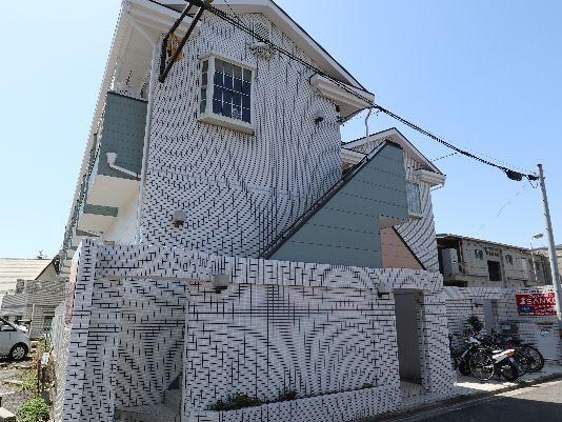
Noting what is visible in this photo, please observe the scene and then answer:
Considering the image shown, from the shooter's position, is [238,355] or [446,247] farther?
[446,247]

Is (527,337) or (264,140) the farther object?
(527,337)

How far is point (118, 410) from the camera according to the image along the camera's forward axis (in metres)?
7.37

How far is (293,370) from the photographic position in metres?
7.41

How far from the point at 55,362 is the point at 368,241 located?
9284 millimetres

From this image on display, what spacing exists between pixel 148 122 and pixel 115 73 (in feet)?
11.8

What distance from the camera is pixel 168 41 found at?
10.3 meters

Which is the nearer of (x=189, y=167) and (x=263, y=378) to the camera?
(x=263, y=378)

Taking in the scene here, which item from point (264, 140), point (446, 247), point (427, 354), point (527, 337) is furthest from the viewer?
point (446, 247)

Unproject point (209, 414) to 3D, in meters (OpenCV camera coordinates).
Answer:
(-1.16, 3.32, 6.04)

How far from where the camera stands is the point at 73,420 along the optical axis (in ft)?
17.3

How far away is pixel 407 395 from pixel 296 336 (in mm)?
4034

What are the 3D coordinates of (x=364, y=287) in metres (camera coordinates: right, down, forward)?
(2.00, 1.84, 8.96)

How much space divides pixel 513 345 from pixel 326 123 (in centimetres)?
1021

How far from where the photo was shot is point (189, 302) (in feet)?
21.5

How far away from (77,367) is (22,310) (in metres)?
28.5

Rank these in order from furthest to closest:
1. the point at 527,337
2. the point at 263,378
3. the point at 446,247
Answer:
the point at 446,247 > the point at 527,337 > the point at 263,378

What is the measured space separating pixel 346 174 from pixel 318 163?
1344mm

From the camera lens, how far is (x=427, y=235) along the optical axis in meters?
19.5

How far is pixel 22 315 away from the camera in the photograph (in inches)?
1120

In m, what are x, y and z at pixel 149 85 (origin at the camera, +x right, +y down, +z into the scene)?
(-3.44, -3.28, 10.00)

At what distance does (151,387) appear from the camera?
314 inches

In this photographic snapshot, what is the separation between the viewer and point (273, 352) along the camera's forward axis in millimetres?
7242
